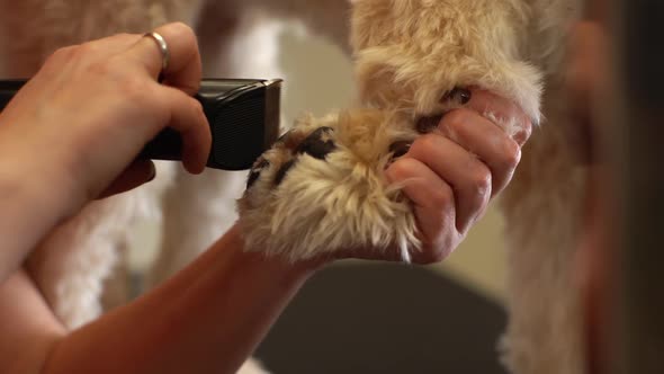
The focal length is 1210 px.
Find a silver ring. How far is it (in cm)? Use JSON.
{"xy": [162, 50], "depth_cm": 59.5}
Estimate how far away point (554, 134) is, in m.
0.749
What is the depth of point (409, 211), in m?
0.568
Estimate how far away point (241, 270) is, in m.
0.679
